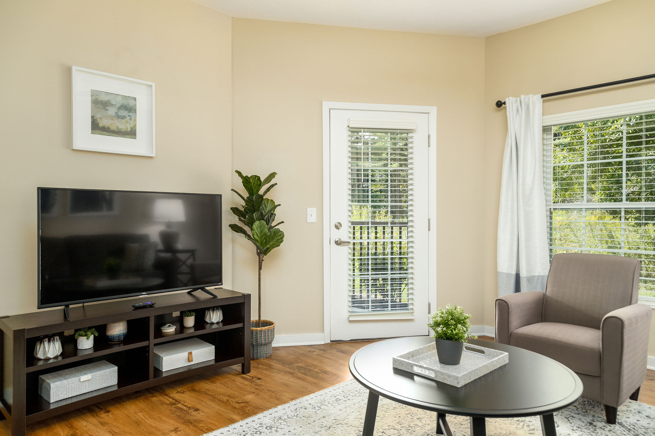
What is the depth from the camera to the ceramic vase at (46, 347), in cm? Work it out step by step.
Edges: (34, 349), (62, 349)
True span across the view ≈ 14.4 cm
Span in pixels = 62 - 34 = 28 px
Focal length ≈ 410 px
Distance from the camera = focal length * true span / span in pixels = 410 * 14.4 / 28 = 210.9 cm
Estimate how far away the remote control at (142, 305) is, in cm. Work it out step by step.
Edges: (132, 306), (155, 303)
True span across the view ≈ 14.3 cm
Span in pixels = sqrt((155 - 132)^2 + (306 - 303)^2) = 23 px
Distance from the camera = focal length * true span / span in pixels = 410 * 14.3 / 23 = 254.9 cm
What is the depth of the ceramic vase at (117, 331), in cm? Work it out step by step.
Edges: (116, 322), (116, 342)
True span across the view ≈ 11.8 cm
Span in pixels = 342 - 322 = 20 px
Distance from the camera = focal length * true span / span in pixels = 410 * 11.8 / 20 = 241.9 cm
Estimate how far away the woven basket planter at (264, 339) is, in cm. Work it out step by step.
Edges: (262, 319), (262, 358)
True span across the view ≈ 29.9 cm
Span in pixels = 358 - 319 = 39 px
Distance from the camera = focal length * true span / span in pixels = 410 * 29.9 / 39 = 314.3 cm
